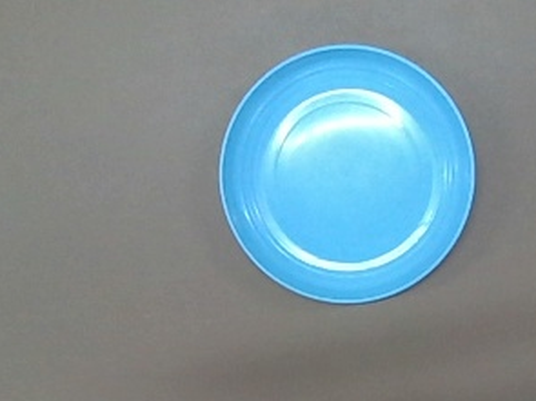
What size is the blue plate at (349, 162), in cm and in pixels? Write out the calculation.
True span ≈ 19.8 cm
Opposite edges: (347, 46), (347, 302)
Span in pixels = 302 − 46 = 256 px
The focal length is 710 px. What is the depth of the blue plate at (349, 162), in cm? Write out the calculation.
Distance from the camera = focal length × true span / span in pixels = 710 × 19.8 / 256 = 54.9 cm
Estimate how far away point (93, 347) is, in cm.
60.3
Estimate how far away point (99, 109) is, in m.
0.567
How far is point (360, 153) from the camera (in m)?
0.560
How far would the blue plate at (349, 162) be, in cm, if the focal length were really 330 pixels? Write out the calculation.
Distance from the camera = focal length × true span / span in pixels = 330 × 19.8 / 256 = 25.5 cm
